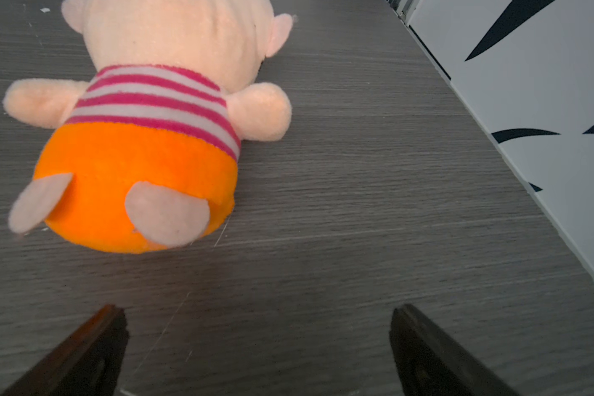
Based on the wrist camera, what up or down move of the end effector aligns it with the plush doll at (155, 112)?
Estimate: 4.9cm up.
Please estimate how far the plush doll at (155, 112) lies ahead of the gripper tips along its pointing axis.
5.5cm.
In the left-right direction, how far is the plush doll at (155, 112) from the fingers?
Just about 4.9cm to the left.
